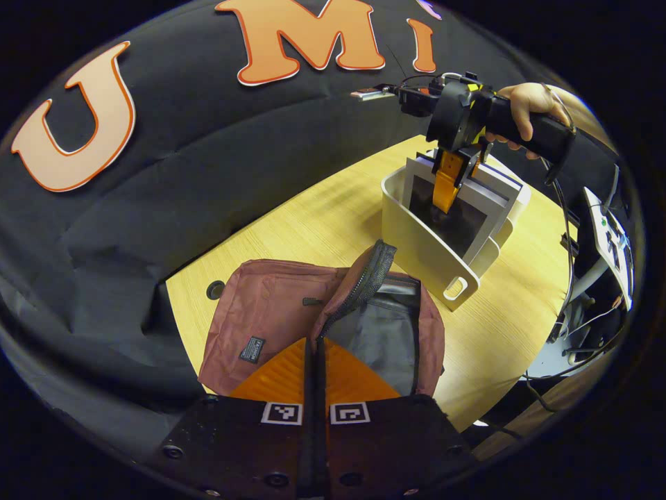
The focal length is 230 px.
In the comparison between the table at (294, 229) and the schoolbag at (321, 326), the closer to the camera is the schoolbag.
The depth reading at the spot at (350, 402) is 7.1 centimeters.
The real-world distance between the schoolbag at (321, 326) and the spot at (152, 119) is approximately 41.1 centimeters.
